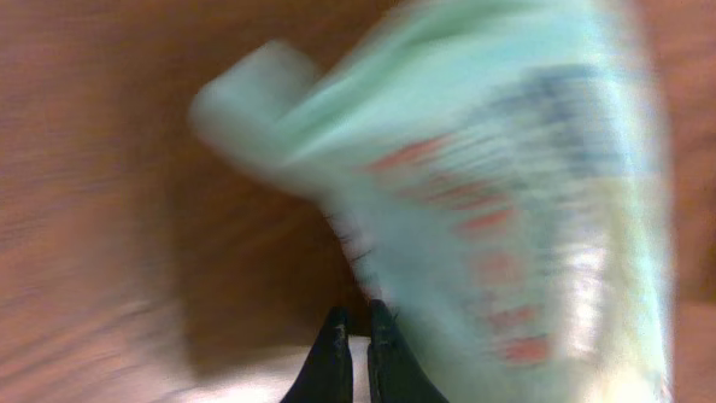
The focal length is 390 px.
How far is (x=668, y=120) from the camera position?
0.345 ft

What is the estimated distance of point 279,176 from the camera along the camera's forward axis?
9.0 centimetres

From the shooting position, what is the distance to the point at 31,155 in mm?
81

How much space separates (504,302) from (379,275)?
0.034 m

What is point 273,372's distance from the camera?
0.321 feet

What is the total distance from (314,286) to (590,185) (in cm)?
7.6

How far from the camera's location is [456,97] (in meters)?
0.092

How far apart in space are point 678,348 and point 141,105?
0.159 metres

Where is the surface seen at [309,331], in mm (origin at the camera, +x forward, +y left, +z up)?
(98, 12, -32)

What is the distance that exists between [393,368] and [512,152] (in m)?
0.061

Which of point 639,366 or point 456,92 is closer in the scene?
point 456,92

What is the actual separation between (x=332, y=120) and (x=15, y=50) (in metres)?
0.067

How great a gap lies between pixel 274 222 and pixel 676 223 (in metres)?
0.111

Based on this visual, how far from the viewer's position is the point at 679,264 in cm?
11.3

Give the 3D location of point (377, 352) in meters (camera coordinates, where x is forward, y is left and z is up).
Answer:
(0.069, -0.003, -0.026)

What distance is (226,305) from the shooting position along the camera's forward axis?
9.3 centimetres

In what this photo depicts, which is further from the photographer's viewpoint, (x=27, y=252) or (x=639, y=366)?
(x=639, y=366)

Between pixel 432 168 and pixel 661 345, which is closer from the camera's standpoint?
pixel 432 168

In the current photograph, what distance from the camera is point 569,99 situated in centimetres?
9.8

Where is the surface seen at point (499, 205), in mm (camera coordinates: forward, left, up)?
(98, -35, -1)

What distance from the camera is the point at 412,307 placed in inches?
3.90
